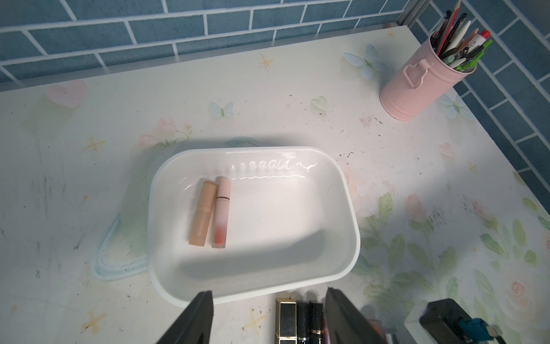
Q1. How far does the camera sit from the pink pen cup near (423, 86) in millimeters? No need to be exact.
A1. Approx. 347 mm

Q2. So is the point at (361, 332) further from the camera than 200 mm, would you say?
A2. No

Q3. Estimate the distance from the camera to the pink tube near (221, 212). (Unit: millimeters) No need to be exact.
A3. Approx. 267 mm

Q4. Tell me the distance from the viewpoint to the beige tube near (203, 212). (Unit: millimeters) No need to be exact.
A4. Approx. 261 mm

Q5. what depth is the point at (253, 71) at
(Unit: millimeters) No need to be exact.
A5. Approx. 381 mm

Q6. How long would a straight line from the pink pen cup near (423, 86) to the beige tube near (203, 212) be in millimeters? No need to be exact.
A6. Approx. 428 mm

